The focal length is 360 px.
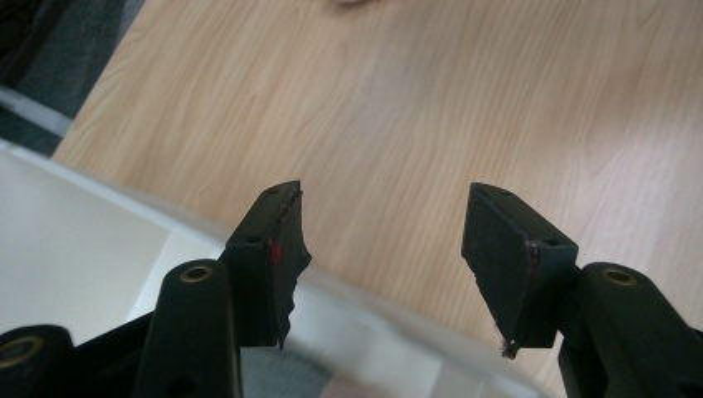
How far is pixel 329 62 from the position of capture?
1.067 ft

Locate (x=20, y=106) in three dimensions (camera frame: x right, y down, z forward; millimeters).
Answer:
(-1129, -316, 1220)

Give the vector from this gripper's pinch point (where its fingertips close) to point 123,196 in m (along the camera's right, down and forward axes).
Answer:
(-0.113, -0.009, 0.049)

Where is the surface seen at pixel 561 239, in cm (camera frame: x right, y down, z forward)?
(4.4, 0.8, 7.5)

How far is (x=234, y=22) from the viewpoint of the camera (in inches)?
14.35

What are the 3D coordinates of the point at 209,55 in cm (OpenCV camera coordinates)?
(-14.3, -14.5, 36.0)

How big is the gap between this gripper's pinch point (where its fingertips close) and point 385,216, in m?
0.164

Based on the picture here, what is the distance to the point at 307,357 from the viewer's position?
251 millimetres

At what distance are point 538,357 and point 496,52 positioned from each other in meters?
0.230

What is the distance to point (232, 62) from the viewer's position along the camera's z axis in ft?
1.153

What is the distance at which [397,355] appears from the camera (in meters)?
0.243

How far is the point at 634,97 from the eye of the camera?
0.847 ft

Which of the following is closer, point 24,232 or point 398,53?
point 24,232

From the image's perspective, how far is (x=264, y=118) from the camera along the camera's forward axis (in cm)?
32.6

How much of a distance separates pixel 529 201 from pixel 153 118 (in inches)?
13.72

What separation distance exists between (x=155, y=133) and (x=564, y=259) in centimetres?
37.1

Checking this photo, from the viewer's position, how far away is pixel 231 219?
305 millimetres

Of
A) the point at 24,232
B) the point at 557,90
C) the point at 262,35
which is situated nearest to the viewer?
the point at 24,232

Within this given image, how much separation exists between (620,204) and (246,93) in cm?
31.5

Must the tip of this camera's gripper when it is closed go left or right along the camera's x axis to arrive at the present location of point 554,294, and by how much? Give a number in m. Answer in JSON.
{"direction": "right", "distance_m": 0.033}

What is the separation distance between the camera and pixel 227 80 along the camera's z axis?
1.137 feet

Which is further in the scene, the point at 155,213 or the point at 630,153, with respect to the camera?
the point at 630,153

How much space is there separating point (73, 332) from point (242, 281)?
0.263 m

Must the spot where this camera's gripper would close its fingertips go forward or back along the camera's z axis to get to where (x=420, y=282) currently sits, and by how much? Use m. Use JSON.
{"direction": "forward", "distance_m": 0.144}

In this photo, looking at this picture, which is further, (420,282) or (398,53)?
(398,53)

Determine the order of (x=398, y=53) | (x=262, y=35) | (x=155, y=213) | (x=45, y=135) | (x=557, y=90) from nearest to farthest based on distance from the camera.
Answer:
(x=155, y=213)
(x=557, y=90)
(x=398, y=53)
(x=262, y=35)
(x=45, y=135)

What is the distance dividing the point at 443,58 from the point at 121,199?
0.256m
